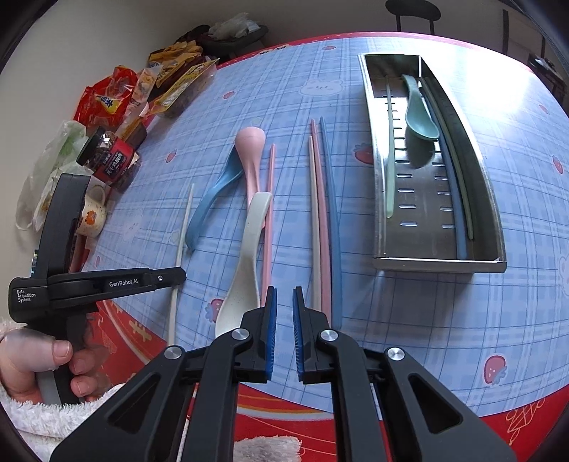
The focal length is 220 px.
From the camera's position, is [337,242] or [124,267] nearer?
[337,242]

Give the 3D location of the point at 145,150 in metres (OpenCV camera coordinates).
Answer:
(-0.319, -0.200, 0.408)

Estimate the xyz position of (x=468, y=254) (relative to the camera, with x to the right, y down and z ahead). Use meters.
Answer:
(0.145, 0.014, 0.126)

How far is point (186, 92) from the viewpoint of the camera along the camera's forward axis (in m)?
0.378

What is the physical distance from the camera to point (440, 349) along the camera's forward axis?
4.51 inches

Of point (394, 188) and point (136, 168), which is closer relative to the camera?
point (394, 188)

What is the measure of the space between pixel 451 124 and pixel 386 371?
224 millimetres

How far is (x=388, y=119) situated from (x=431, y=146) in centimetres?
5.9

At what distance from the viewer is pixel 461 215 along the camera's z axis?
0.445ft

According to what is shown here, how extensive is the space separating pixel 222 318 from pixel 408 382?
0.159 m

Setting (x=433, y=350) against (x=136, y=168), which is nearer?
(x=433, y=350)

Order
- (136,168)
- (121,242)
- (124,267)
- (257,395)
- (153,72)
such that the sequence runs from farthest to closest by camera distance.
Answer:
1. (153,72)
2. (136,168)
3. (121,242)
4. (124,267)
5. (257,395)

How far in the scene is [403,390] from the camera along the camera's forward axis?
46 mm

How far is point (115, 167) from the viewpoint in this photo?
0.333m

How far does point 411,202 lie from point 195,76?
0.528 m

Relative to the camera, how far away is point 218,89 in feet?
1.249

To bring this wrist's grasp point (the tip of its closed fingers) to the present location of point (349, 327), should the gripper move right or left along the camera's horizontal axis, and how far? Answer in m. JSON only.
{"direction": "right", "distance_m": 0.049}

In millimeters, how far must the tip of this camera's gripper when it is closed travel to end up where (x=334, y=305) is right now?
48

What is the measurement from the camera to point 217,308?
19.6cm

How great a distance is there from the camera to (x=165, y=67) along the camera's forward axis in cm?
63.3

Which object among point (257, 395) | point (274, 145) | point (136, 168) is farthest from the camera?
point (136, 168)

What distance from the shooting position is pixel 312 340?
0.077m

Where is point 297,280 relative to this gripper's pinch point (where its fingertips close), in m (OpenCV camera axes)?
(0.010, -0.001, 0.048)

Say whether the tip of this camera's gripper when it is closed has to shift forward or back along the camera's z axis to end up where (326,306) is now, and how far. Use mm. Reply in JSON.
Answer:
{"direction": "forward", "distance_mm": 26}

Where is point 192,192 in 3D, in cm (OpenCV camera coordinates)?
(-12.0, -5.8, 27.0)

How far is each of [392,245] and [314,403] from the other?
0.140m

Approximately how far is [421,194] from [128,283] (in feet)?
0.878
